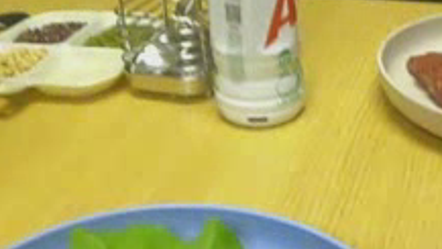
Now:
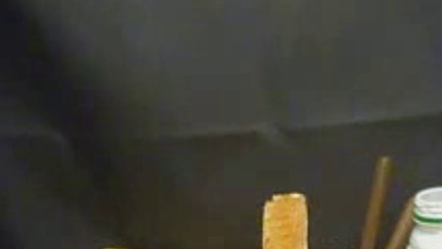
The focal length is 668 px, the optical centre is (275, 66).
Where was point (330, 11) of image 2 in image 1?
out of view
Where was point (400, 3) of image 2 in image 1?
out of view
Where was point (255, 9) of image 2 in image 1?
out of view
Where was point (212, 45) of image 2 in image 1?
out of view
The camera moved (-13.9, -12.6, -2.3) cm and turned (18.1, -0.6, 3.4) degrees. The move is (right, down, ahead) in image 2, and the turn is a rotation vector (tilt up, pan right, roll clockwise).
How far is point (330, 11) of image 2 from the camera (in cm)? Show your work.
Same point in image 1: out of view, so can't triangulate
Depth ≈ 84.7 cm
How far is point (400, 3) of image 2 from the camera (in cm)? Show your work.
Same point in image 1: out of view, so can't triangulate
Depth ≈ 82.6 cm
